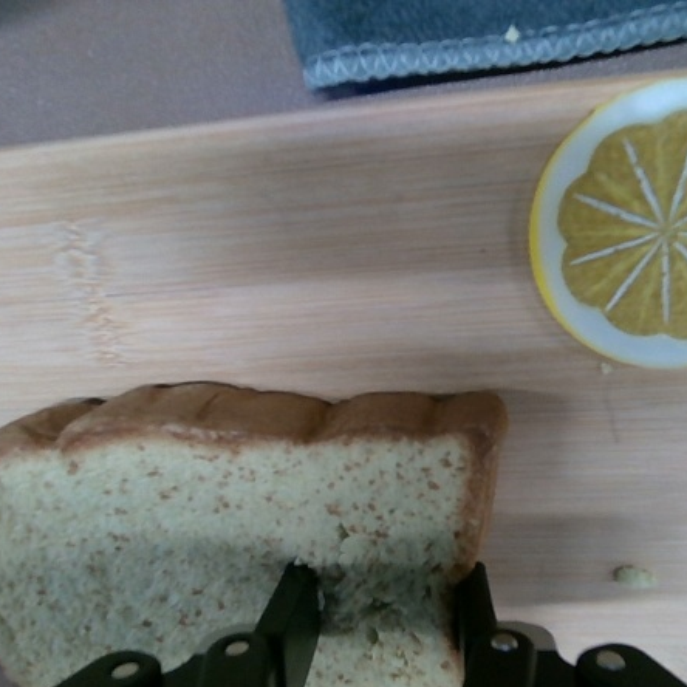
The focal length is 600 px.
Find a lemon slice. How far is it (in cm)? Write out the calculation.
Pixel: (681, 208)
Opposite edges: (680, 79), (680, 365)
Apparent size = 365 - 79 = 286 px
Actual size: about 5.8 cm
Depth = focal length * actual size / apparent size = 600 * 5.8 / 286 = 12.2 cm
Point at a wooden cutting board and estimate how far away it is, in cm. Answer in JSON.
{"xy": [331, 251], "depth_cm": 13.6}
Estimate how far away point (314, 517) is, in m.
0.138
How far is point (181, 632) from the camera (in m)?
0.153
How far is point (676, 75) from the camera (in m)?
0.115
